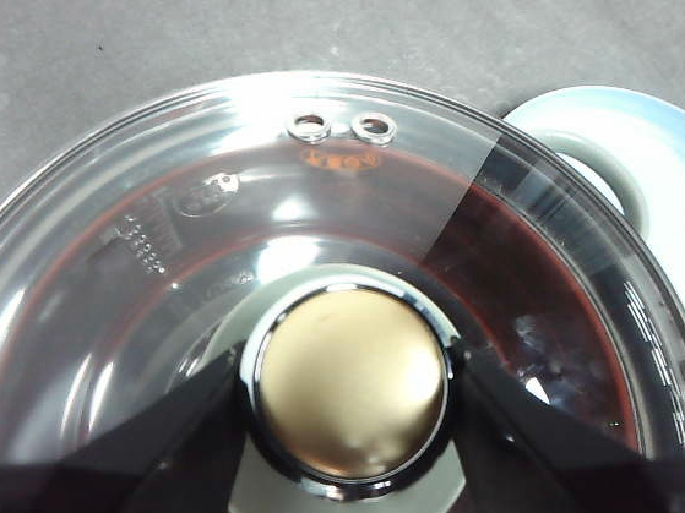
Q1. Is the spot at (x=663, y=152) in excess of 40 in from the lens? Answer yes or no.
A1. no

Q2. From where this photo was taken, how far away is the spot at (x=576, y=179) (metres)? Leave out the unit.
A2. 0.204

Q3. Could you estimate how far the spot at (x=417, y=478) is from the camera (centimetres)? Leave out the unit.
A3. 11.1

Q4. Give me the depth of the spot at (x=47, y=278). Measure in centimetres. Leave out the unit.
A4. 19.3

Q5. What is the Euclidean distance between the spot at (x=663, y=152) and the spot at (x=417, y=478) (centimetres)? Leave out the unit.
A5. 36.7

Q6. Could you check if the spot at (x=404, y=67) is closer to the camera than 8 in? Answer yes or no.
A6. no

